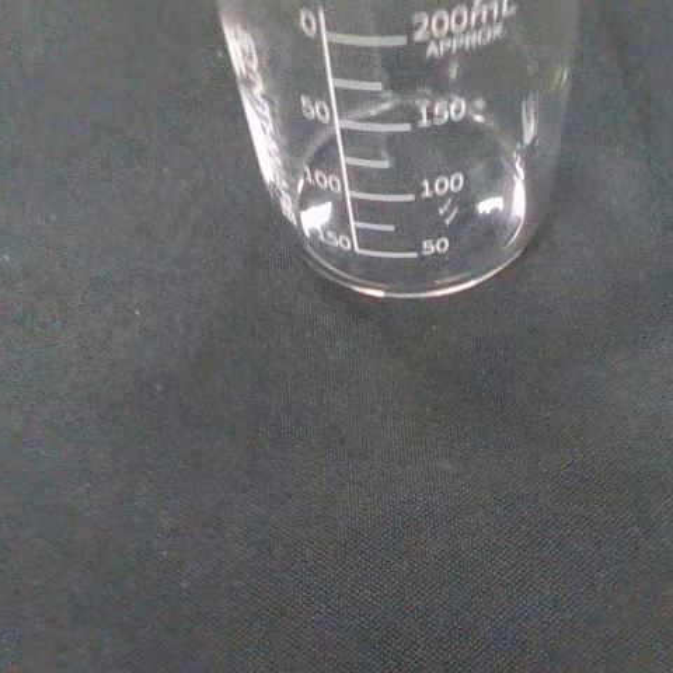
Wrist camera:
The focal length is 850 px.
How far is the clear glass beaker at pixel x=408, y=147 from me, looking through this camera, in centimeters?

About 15.6 centimetres from the camera.

